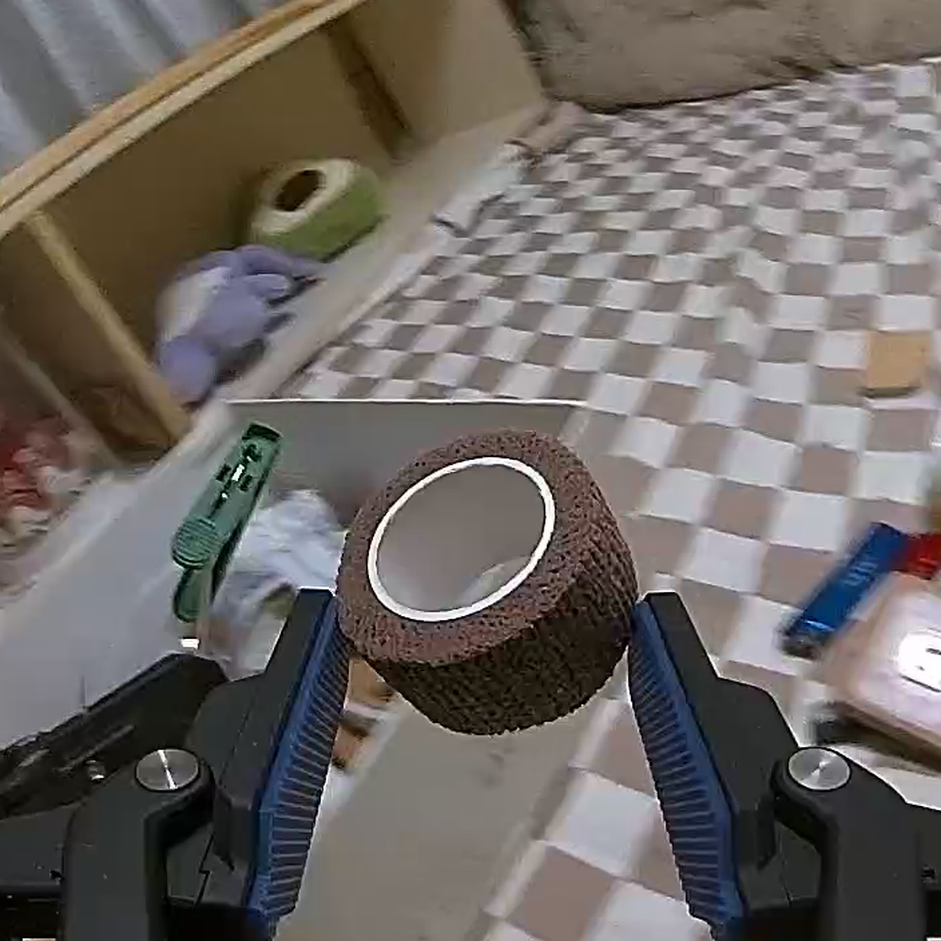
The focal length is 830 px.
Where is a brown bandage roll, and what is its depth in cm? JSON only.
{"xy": [531, 620], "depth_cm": 9.9}
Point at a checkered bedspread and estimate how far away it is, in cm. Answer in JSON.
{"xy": [694, 272], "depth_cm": 63.4}
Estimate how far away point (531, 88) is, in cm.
107.6
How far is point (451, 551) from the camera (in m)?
0.12
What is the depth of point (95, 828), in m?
0.07
